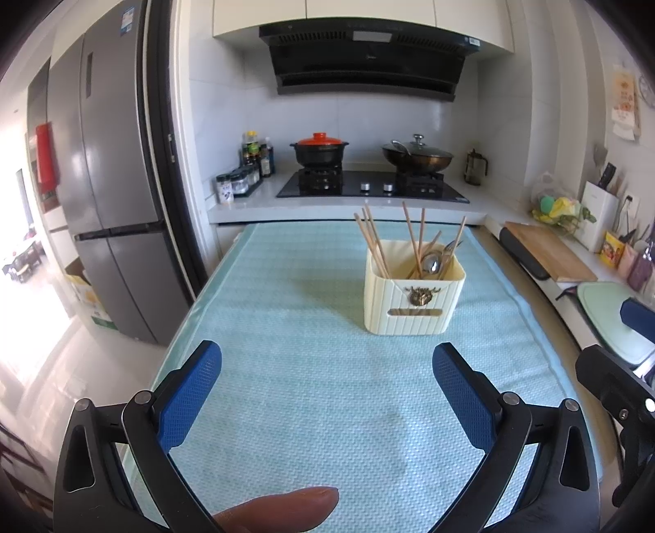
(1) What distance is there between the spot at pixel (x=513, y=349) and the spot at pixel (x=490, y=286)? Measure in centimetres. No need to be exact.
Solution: 20 centimetres
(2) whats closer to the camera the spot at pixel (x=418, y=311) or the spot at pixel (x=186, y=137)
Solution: The spot at pixel (x=418, y=311)
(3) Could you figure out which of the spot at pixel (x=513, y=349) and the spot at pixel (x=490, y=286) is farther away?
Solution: The spot at pixel (x=490, y=286)
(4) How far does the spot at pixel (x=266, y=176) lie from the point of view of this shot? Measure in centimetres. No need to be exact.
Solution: 119 centimetres
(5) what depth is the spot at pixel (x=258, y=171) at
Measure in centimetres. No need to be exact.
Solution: 115 centimetres
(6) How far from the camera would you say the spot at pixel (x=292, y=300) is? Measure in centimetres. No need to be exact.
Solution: 52 centimetres
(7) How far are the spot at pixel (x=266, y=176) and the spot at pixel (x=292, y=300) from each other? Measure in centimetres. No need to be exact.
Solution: 89 centimetres
